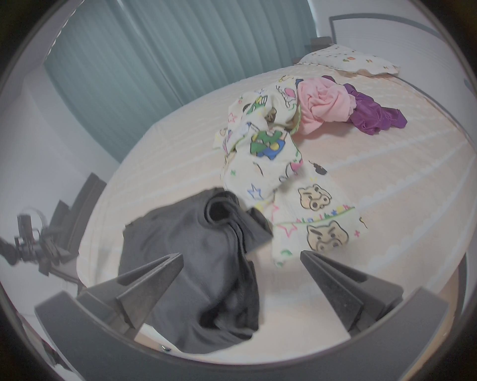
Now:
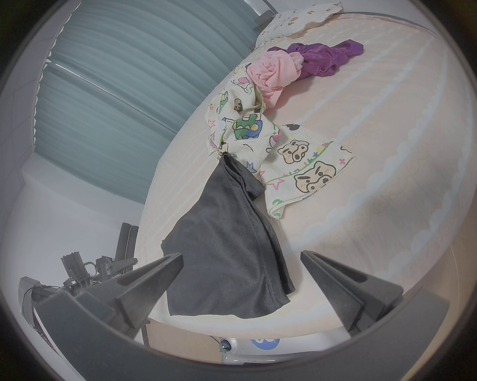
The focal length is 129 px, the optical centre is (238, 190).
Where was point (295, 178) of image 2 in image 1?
[308, 229]
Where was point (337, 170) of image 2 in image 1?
[349, 239]
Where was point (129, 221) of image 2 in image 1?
[98, 173]
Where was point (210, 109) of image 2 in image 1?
[238, 102]
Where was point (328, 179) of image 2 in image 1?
[338, 245]
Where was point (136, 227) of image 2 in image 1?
[103, 184]
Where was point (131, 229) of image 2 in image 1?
[97, 183]
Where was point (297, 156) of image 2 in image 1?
[314, 204]
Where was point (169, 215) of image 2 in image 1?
[142, 193]
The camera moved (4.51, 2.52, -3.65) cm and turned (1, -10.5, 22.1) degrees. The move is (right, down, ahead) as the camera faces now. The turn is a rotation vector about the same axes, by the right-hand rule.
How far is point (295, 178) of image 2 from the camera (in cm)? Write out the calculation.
In image 1: (308, 229)
Lens distortion: too large to triangulate
Depth ~ 15.8 cm
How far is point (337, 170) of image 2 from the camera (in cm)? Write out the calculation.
In image 1: (349, 239)
Lens distortion: too large to triangulate
Depth ~ 12.4 cm
